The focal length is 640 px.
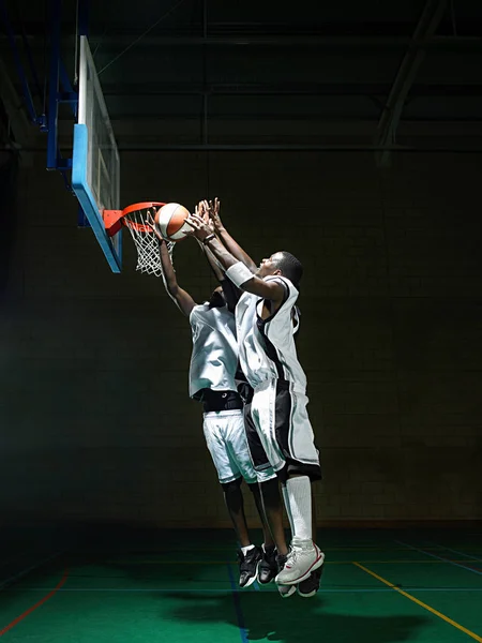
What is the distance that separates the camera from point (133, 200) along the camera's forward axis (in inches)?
435

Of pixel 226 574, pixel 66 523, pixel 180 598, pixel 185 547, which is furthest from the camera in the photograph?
pixel 66 523

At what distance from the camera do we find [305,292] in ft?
35.4

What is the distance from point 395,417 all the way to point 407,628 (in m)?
6.92

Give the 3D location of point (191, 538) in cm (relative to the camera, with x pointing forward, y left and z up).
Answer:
(866, 67, -293)

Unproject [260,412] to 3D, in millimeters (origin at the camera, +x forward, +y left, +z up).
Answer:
(3662, -113, -517)

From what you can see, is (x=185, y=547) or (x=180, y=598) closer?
(x=180, y=598)

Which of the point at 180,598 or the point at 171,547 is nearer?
the point at 180,598

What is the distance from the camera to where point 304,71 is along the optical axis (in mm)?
9961

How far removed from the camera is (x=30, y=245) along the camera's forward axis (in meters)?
10.8

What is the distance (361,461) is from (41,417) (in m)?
5.14

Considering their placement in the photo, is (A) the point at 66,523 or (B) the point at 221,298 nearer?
(B) the point at 221,298

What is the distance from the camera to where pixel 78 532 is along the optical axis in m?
9.67

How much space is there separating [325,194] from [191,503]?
5643 millimetres

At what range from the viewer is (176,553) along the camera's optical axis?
720 cm

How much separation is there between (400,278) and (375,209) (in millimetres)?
1285

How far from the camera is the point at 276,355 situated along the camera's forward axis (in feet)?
12.4

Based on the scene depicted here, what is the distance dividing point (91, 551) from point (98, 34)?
7030 millimetres

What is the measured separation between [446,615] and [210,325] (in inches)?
97.4

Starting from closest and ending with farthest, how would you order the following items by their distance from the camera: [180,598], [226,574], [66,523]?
1. [180,598]
2. [226,574]
3. [66,523]

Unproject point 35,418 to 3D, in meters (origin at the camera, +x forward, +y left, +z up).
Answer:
(10.16, 3.25, -1.54)

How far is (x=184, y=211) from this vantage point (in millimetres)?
4652

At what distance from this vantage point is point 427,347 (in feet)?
35.0
